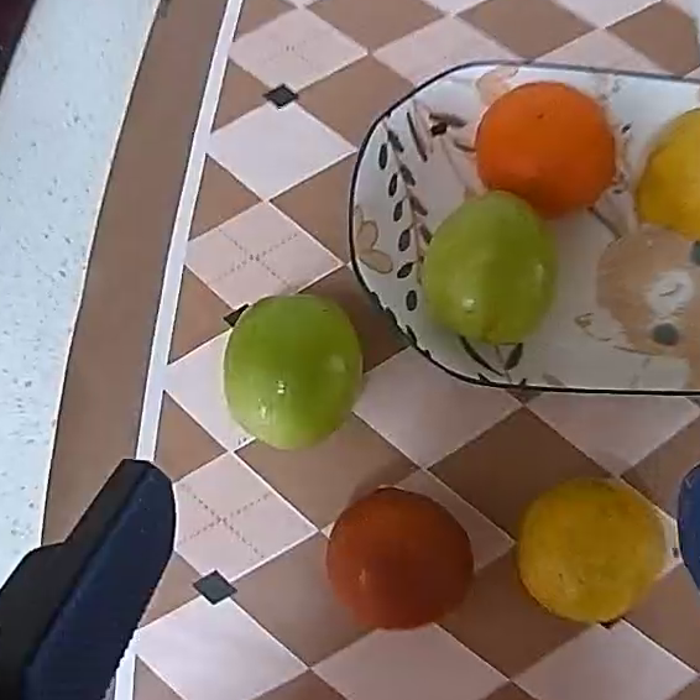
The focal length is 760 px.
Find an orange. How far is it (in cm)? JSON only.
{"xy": [543, 142], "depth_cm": 31.0}
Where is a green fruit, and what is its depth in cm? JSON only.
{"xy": [290, 355], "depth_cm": 28.0}
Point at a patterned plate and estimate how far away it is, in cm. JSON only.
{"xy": [653, 309], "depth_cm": 33.2}
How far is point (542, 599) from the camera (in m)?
0.260
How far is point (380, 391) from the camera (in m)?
0.325
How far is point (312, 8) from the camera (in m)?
0.402
